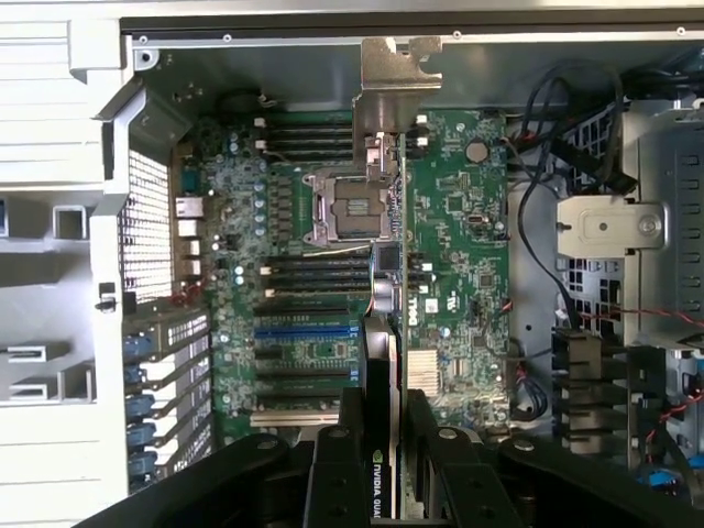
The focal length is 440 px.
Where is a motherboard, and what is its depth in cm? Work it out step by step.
Pixel: (311, 244)
Edges: (202, 279), (508, 269)
Apparent span = sqrt((508 - 202)^2 + (279 - 269)^2) = 306 px
Actual span: about 28.8 cm
Depth = focal length * actual span / apparent span = 440 * 28.8 / 306 = 41.4 cm
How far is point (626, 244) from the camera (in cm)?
33.4
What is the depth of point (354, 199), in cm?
40.6
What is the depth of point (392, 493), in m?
0.14
